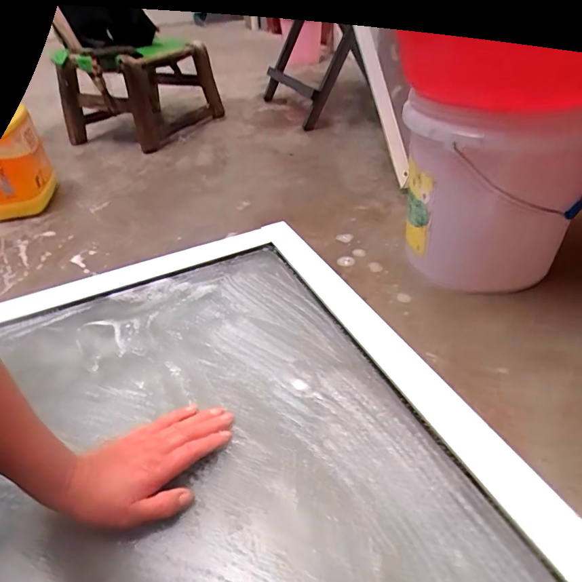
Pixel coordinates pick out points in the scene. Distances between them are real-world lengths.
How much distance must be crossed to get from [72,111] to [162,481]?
122.1cm

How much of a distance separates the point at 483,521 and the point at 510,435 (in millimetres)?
114

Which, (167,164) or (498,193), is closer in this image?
(498,193)

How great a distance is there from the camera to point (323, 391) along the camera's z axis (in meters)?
0.51

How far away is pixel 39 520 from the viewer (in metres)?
0.42

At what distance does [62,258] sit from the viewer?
821 millimetres

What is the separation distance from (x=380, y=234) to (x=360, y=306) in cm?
24.0

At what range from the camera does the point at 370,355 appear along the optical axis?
21.26 inches

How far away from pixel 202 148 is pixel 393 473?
45.68 inches

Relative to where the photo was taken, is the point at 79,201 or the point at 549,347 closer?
the point at 549,347

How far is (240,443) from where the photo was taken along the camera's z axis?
459 millimetres

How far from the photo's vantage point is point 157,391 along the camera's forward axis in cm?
52.5

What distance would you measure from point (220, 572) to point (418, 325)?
0.40 meters

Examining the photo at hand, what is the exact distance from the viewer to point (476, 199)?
1.983 feet

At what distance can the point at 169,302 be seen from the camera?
2.176 feet

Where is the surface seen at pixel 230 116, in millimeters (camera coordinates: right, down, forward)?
(-217, -625, 1514)

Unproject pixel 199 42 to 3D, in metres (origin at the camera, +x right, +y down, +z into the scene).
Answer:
(-0.291, -0.787, 1.340)

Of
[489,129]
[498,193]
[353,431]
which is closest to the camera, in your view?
[353,431]

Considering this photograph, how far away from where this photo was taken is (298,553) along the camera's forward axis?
0.37m

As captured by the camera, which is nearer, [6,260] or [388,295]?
[388,295]

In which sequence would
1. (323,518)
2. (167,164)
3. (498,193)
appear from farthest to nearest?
1. (167,164)
2. (498,193)
3. (323,518)

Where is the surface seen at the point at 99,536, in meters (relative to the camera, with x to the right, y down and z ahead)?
(-0.180, 0.230, 0.396)

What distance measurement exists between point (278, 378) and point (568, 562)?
32.3 centimetres
